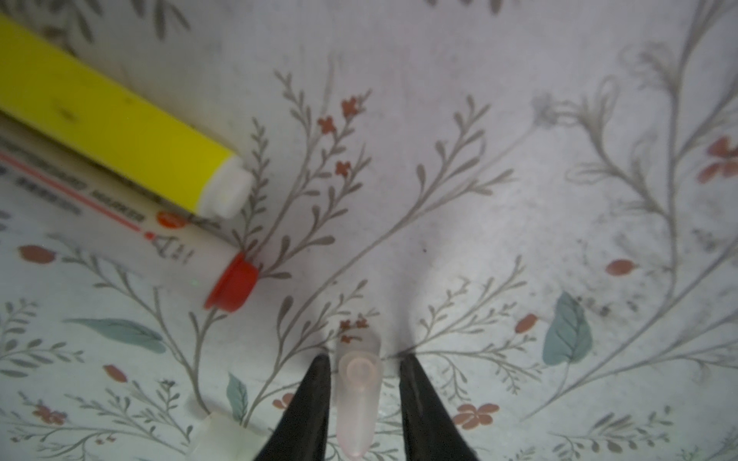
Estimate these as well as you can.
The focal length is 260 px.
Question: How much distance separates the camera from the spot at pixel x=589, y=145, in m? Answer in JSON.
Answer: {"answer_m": 0.06}

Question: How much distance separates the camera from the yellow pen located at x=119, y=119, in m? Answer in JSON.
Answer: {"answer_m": 0.05}

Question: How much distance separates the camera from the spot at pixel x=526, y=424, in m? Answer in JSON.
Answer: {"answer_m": 0.11}

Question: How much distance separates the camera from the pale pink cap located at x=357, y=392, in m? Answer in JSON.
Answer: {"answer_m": 0.09}

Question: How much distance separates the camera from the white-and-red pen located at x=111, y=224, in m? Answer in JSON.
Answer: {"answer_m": 0.06}

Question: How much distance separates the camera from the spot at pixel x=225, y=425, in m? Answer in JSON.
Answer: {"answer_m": 0.11}

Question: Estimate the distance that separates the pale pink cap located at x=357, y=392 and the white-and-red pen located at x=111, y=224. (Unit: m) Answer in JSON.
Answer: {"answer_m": 0.08}

